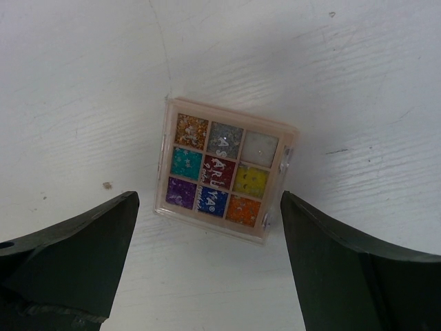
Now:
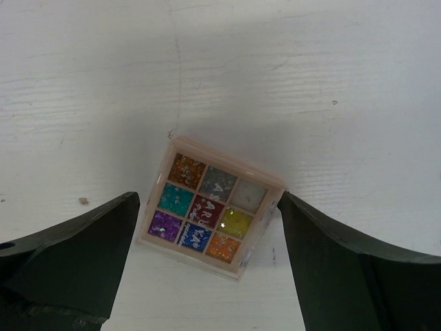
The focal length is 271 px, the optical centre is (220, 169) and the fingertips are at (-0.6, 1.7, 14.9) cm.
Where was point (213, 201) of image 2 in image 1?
[222, 159]
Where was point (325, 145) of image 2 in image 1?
[333, 69]
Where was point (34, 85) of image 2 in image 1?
[43, 84]
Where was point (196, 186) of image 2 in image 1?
[203, 146]
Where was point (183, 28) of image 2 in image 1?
out of view
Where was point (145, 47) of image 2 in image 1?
[124, 17]
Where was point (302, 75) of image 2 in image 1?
out of view
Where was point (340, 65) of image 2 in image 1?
out of view
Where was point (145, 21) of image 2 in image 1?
out of view
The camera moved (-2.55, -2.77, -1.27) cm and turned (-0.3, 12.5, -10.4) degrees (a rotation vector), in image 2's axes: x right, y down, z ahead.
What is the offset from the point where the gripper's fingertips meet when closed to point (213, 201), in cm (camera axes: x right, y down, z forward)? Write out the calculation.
Same point in image 1: (222, 159)
Lens distortion: small
Without the rotation = (222, 159) rotated by (0.3, -12.5, 10.4) degrees = (164, 152)
Shift in x = 164 − 213 = -49 px
Pixels from centre = 164 − 220 = -56 px
Depth = (focal length × move right − pixels from centre × move ahead) ÷ shift = (271 × (-2.55) − (-56) × (-1.27)) ÷ (-49) = (-691.05 − 71.12) ÷ (-49) = -762.17 ÷ (-49) = 15.6 cm
Right of the camera = (x − centre x) × depth ÷ focal length = (213 − 220) × 15.6 ÷ 271 = -0.4 cm
Down from the camera = (y − centre y) × depth ÷ focal length = (201 − 169) × 15.6 ÷ 271 = 1.8 cm
From the fingertips = (right, down, depth) − fingertips = (-0.4, 1.8, 15.6) − (-0.6, 1.7, 14.9) = (0.2, 0.1, 0.7) cm
If I closed now, would that point be between the fingertips? yes
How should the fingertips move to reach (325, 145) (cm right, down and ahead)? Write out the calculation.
Same point in image 1: (333, 69)
Lens distortion: small
Without the rotation = (333, 69) rotated by (0.3, -12.5, 10.4) degrees = (284, 90)
Shift in y = 90 − 145 = -55 px
Pixels from centre = 90 − 169 = -79 px
Depth = (focal length × move down − pixels from centre × move ahead) ÷ shift = (271 × (-2.77) − (-79) × (-1.27)) ÷ (-55) = (-750.67 − 100.33) ÷ (-55) = -851 ÷ (-55) = 15.5 cm
Right of the camera = (x − centre x) × depth ÷ focal length = (325 − 220) × 15.5 ÷ 271 = 6.0 cm
Down from the camera = (y − centre y) × depth ÷ focal length = (145 − 169) × 15.5 ÷ 271 = -1.4 cm
From the fingertips = (right, down, depth) − fingertips = (6.0, -1.4, 15.5) − (-0.6, 1.7, 14.9) = (6.6, -3.1, 0.6) cm
If I closed now, would that point be between the fingertips? no
